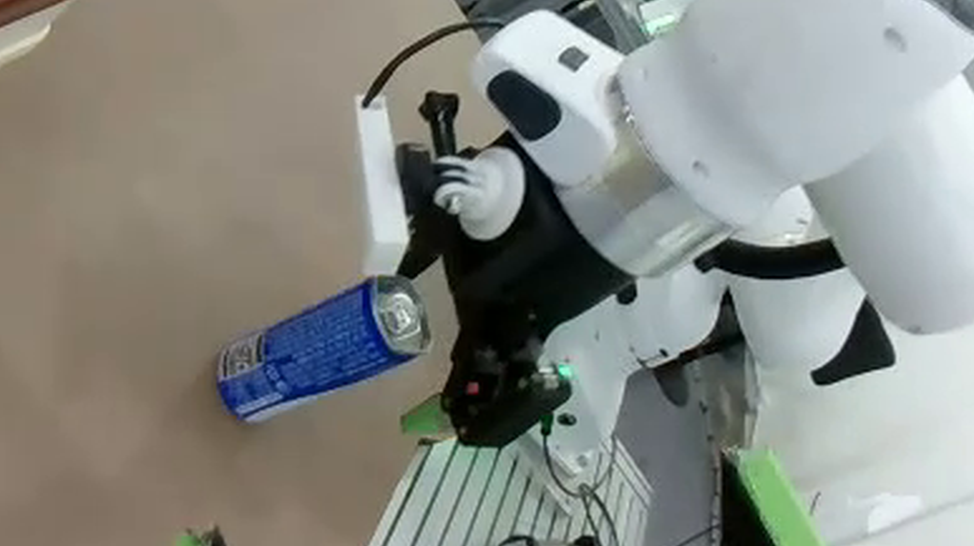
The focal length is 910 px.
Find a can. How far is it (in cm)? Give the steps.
Pixel: (363, 333)
Edge pixels: (305, 313), (339, 389)
Size in pixels = sqrt((339 - 305)^2 + (389 - 313)^2) = 83 px
Actual size ≈ 4.4 cm
Distance = focal length * actual size / size in pixels = 910 * 4.4 / 83 = 48.2 cm
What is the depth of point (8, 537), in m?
0.38
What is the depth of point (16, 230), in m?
0.45
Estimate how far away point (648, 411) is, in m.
3.32
